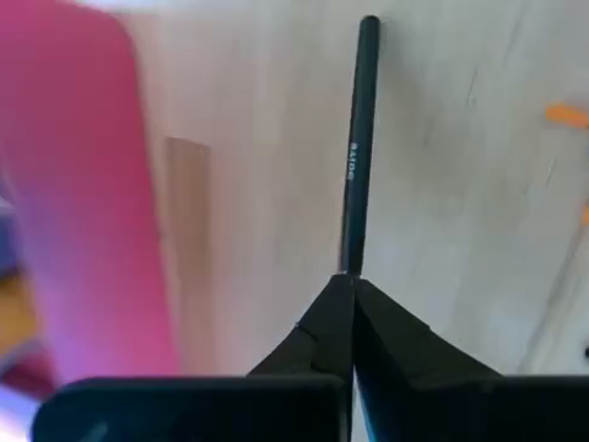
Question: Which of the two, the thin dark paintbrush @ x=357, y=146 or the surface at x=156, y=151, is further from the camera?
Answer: The surface at x=156, y=151

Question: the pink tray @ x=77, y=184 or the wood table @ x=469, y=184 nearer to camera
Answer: The wood table

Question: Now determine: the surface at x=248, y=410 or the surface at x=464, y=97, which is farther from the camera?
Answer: The surface at x=464, y=97

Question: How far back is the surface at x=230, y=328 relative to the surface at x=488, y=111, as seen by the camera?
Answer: Roughly 82 mm

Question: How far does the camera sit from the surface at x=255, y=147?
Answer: Roughly 162 mm

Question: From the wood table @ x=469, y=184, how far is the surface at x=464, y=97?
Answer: Roughly 29 mm

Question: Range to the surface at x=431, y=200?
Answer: Roughly 141 mm

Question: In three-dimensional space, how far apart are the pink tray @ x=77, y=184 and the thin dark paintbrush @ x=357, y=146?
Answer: Roughly 109 mm

